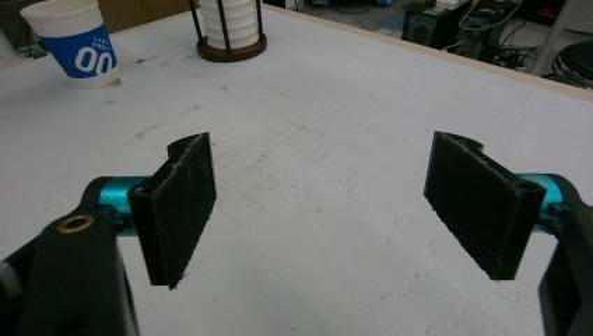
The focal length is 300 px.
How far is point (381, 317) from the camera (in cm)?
17.3
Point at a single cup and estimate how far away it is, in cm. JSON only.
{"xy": [74, 44], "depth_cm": 35.0}
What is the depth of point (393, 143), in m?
0.28
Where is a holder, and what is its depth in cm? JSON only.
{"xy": [231, 56], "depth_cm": 42.5}
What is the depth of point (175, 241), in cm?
8.0
